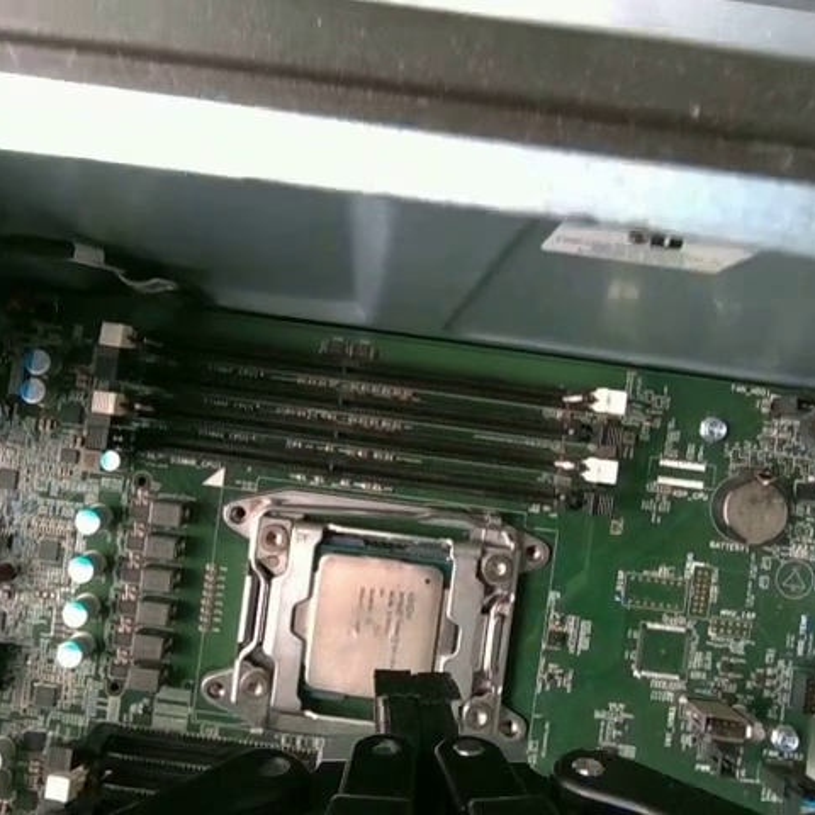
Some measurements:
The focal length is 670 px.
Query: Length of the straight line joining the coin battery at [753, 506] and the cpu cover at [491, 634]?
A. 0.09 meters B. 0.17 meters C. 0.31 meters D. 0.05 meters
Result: A
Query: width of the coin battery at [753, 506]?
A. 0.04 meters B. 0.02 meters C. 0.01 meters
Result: B
